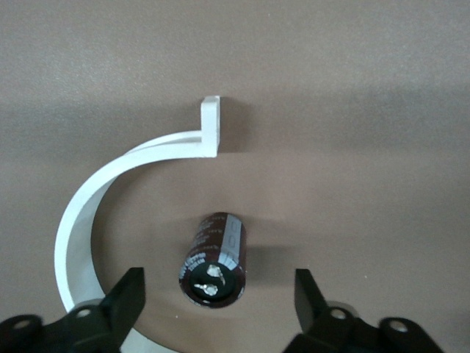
Query: open gripper how much for the capacitor? Round it.
Result: It measures about 0.03 metres.
Query: The capacitor or the white curved clip: which one is nearer the camera?
Result: The nearer one is the capacitor.
Query: The length of the capacitor is what? Round it.
Result: It comes to about 0.05 metres.
